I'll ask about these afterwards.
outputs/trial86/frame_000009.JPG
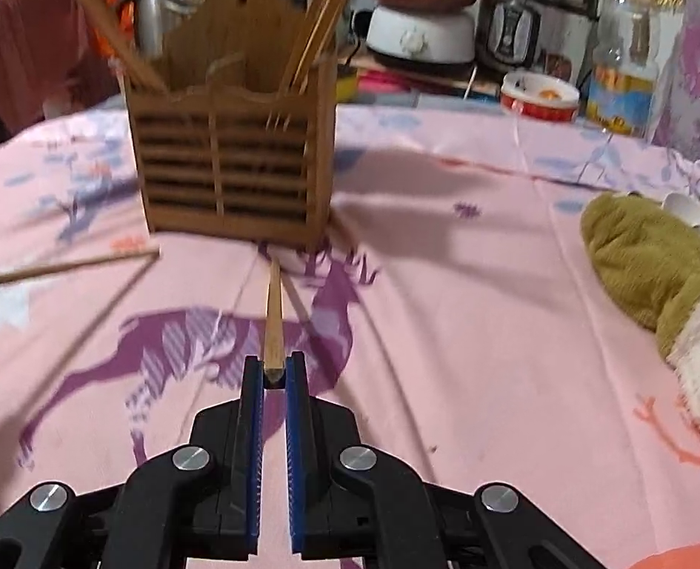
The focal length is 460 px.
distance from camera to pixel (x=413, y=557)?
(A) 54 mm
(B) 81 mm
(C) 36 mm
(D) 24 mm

(A) 54 mm

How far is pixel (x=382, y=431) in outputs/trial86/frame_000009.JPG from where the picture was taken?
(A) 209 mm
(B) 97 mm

(A) 209 mm

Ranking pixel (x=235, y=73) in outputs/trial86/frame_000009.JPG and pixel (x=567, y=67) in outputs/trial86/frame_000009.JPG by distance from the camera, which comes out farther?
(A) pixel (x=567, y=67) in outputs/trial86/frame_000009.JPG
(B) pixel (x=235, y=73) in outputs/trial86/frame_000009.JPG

(A) pixel (x=567, y=67) in outputs/trial86/frame_000009.JPG

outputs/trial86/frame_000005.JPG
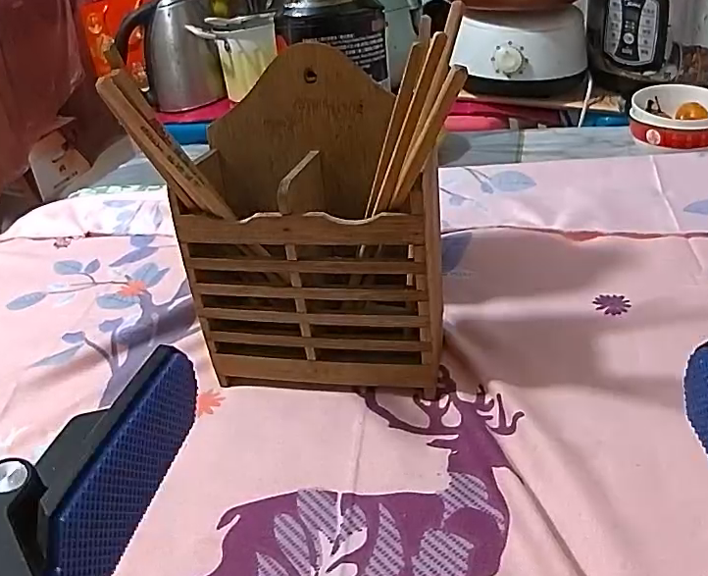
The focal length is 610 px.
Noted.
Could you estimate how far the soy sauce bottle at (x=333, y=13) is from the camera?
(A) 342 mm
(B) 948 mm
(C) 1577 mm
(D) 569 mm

(A) 342 mm

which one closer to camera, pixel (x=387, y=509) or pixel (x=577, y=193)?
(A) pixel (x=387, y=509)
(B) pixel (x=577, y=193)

(A) pixel (x=387, y=509)

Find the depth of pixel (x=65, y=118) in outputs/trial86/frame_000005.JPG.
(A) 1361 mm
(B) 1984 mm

(B) 1984 mm

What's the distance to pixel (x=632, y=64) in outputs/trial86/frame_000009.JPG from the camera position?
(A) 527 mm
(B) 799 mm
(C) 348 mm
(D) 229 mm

(A) 527 mm

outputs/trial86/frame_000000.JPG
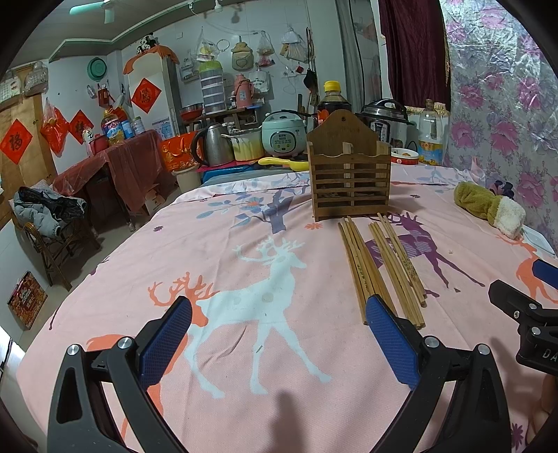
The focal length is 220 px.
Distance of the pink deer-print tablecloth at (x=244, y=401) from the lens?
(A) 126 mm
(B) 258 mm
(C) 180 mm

(A) 126 mm

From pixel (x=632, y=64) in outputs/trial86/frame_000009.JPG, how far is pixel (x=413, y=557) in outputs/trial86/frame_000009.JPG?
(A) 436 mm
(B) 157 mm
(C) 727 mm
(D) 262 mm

(C) 727 mm

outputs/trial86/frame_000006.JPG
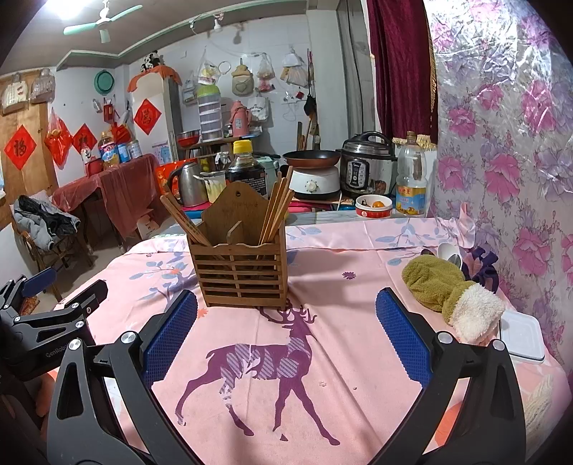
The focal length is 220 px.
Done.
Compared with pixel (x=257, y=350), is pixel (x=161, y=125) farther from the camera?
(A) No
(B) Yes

(B) Yes

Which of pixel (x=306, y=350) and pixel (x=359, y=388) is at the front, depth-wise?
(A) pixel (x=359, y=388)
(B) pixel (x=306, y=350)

(A) pixel (x=359, y=388)

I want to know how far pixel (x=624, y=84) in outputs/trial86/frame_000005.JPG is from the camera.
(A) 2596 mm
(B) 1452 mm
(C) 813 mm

(C) 813 mm

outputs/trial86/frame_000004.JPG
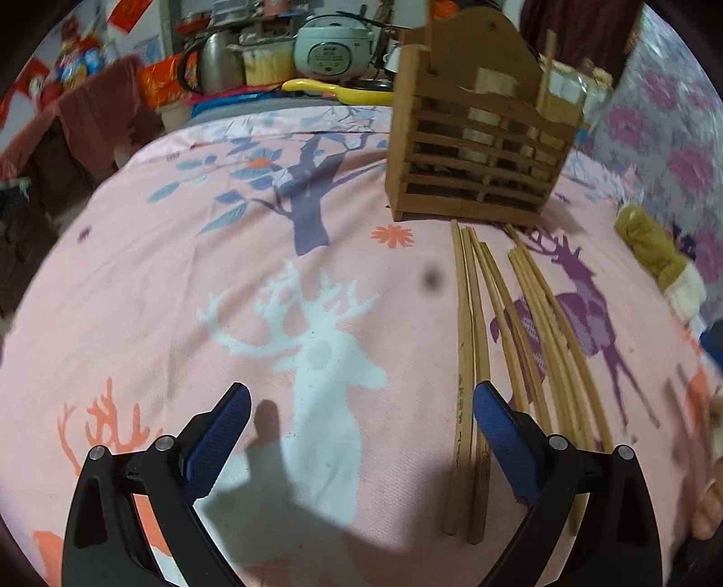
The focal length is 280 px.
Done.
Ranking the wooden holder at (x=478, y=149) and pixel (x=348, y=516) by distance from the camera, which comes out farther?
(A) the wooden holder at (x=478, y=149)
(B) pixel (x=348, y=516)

(A) the wooden holder at (x=478, y=149)

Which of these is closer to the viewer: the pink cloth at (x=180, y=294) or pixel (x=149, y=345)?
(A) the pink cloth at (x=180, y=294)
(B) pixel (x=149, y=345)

(B) pixel (x=149, y=345)

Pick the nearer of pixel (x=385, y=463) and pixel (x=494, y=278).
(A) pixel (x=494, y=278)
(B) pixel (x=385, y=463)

(B) pixel (x=385, y=463)

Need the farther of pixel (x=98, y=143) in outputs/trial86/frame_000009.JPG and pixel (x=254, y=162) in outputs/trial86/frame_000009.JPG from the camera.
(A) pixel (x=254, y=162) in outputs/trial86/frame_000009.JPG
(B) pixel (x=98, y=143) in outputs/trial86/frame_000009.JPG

(B) pixel (x=98, y=143) in outputs/trial86/frame_000009.JPG

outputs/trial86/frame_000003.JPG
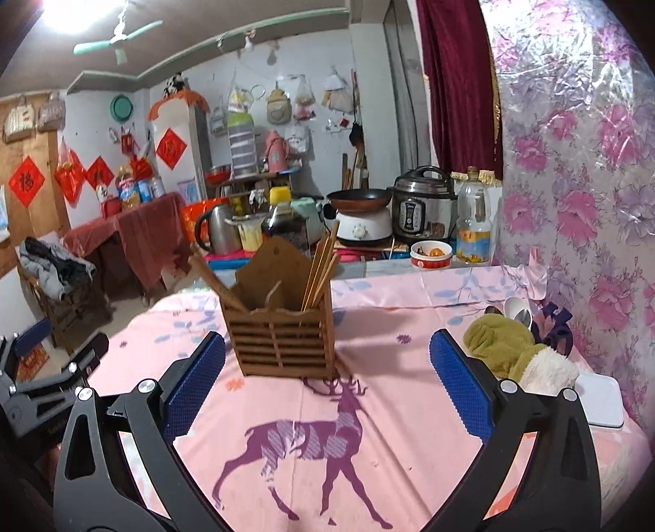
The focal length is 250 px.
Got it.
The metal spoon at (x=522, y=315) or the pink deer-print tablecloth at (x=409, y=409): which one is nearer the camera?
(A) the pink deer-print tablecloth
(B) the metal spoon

(A) the pink deer-print tablecloth

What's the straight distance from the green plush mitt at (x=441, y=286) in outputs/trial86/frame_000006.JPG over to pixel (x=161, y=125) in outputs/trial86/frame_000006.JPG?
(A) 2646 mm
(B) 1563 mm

(A) 2646 mm

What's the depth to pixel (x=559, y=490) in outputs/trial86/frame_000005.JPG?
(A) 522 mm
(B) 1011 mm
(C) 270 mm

(C) 270 mm

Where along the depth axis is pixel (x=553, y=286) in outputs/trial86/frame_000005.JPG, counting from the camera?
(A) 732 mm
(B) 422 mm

(B) 422 mm

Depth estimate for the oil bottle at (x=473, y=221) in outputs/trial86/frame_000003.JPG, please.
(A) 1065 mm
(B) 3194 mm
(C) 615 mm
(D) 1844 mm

(C) 615 mm

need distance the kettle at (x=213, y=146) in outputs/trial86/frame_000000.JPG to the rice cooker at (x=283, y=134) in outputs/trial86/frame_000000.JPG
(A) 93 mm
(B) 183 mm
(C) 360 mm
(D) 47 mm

(C) 360 mm

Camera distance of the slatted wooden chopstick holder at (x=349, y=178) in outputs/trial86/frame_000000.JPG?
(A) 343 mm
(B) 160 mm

(A) 343 mm

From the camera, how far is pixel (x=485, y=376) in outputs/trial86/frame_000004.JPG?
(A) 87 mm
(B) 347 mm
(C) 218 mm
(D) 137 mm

(D) 137 mm

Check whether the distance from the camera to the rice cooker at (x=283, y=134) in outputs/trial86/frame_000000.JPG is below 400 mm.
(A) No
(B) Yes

(A) No

